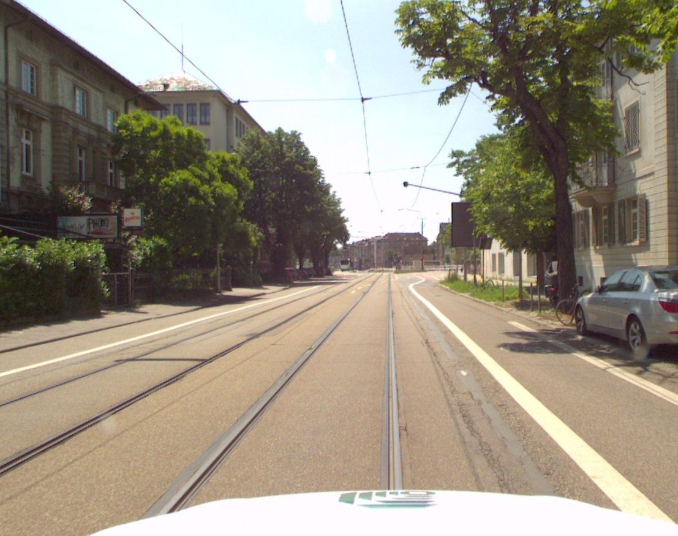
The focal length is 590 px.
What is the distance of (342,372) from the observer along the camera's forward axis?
28.8 ft

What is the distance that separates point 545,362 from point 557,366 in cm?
30

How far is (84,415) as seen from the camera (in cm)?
650

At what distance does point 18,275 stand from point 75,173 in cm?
1600

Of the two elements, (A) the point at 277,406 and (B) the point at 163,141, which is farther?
(B) the point at 163,141

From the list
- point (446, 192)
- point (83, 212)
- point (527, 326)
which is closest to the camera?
point (527, 326)

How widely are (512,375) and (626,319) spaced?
2.99 metres

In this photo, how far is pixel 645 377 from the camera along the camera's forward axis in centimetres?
788

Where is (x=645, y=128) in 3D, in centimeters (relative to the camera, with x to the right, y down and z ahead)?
(1072, -480, 1997)

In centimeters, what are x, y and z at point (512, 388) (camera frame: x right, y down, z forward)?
(221, 149, 733)

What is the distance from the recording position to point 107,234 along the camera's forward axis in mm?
25840

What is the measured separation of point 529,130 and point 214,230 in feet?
65.1

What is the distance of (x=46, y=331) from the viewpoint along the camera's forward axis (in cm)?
1714

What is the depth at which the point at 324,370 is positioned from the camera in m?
8.99

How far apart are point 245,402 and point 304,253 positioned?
71108 mm

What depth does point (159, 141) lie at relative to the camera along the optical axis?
32.7m

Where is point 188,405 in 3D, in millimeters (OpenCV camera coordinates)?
(-1656, 1525, 6791)

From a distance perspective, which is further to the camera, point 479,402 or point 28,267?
point 28,267

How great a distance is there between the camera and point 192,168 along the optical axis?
3153cm

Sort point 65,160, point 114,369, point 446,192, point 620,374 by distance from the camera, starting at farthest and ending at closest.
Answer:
point 446,192 → point 65,160 → point 114,369 → point 620,374

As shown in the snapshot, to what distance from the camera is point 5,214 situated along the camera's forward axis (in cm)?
2590

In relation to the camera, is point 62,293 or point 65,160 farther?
point 65,160

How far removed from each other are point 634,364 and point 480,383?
3.05m
